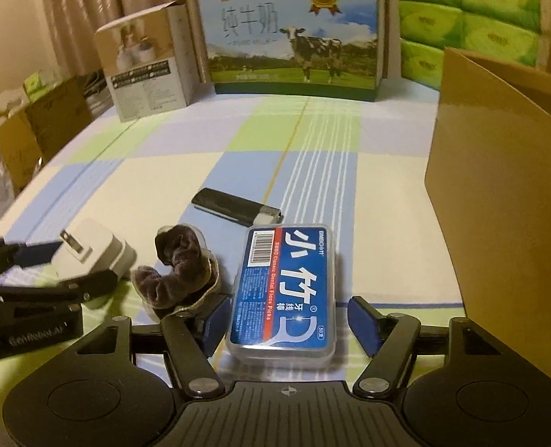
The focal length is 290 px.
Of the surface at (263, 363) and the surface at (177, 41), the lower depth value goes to the surface at (263, 363).
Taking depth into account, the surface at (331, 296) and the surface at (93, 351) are 10.1 centimeters apart.
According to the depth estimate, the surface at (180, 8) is 36.4 centimeters from the camera.
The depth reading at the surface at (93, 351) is 6.6 centimeters.
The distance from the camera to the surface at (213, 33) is 38.4 centimeters.
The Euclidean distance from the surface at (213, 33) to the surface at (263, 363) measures 45.7 centimeters.
